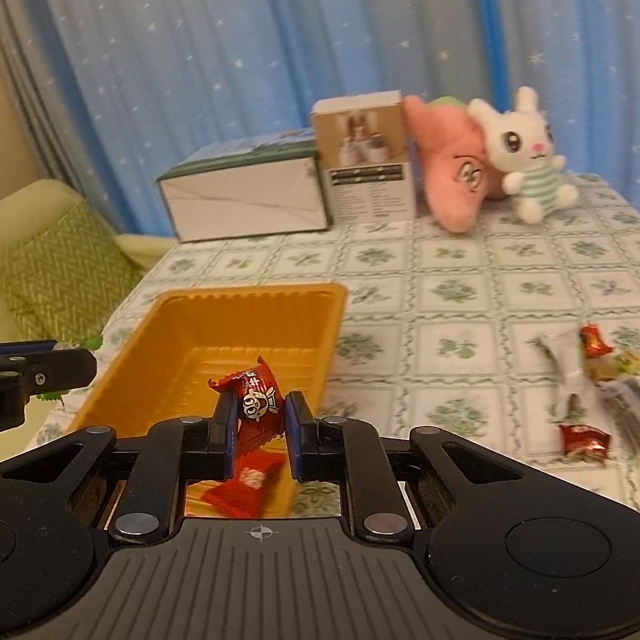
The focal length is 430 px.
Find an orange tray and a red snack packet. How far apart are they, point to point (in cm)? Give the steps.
Orange tray: at (197, 336), depth ~ 49.0 cm
Red snack packet: at (256, 389), depth ~ 14.3 cm
Offset across the image ~ 7.2 cm
Depth offset = 49.0 - 14.3 = 34.7 cm
Distance = sqrt(offset across the image**2 + depth offset**2) = sqrt(7.2**2 + 34.7**2) = 35.4 cm
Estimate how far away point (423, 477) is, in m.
0.08
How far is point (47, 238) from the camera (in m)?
1.21
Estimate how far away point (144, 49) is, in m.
1.01
